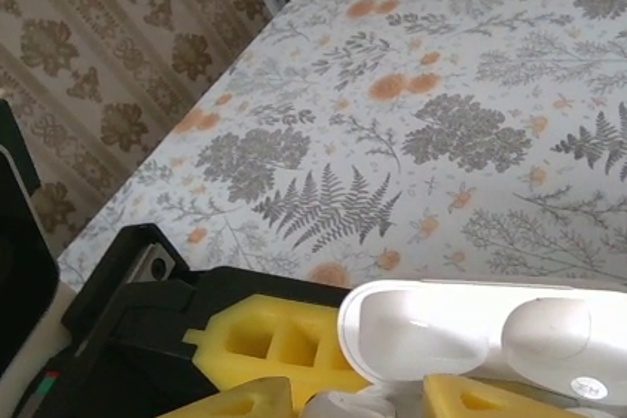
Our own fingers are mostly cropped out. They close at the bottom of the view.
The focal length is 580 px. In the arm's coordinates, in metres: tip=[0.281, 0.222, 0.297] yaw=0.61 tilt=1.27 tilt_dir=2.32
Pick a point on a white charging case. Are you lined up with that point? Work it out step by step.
White charging case: at (599, 345)
Where the gripper would land if it went straight down: (357, 402)
Offset right in the picture ≈ 0.039 m
Offset up in the picture ≈ 0.008 m
Picture right, in the arm's axes = (cos(yaw), sin(yaw)) = (cos(0.61), sin(0.61)) = (0.820, 0.573)
Picture up, in the arm's axes = (-sin(yaw), cos(yaw)) = (-0.573, 0.820)
Move = offset right × picture right + offset up × picture up = 0.039 × (0.820, 0.573) + 0.008 × (-0.573, 0.820) = (0.027, 0.029) m
Goal = tip + move = (0.281, 0.222) + (0.027, 0.029) = (0.308, 0.251) m
Distance to move = √(0.027² + 0.029²) = 0.040 m
Lined up (within 0.02 m)? 0.040 ≥ 0.02, so no
